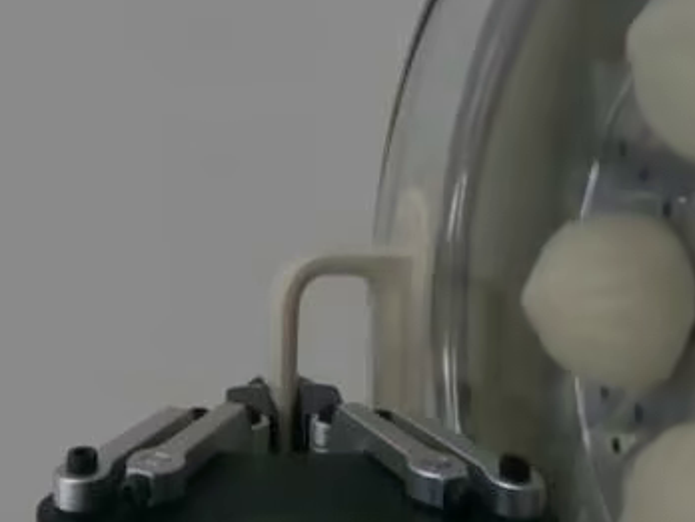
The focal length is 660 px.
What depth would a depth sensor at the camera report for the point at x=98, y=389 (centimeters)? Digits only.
52.1
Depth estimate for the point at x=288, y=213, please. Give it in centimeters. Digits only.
54.2
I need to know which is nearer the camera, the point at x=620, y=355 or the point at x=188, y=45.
point at x=620, y=355
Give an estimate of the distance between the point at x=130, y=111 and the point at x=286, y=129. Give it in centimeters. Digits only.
12.9
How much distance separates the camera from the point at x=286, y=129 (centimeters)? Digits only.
53.8
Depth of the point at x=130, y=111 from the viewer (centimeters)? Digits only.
51.5
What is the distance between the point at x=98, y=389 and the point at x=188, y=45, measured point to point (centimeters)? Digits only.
29.1
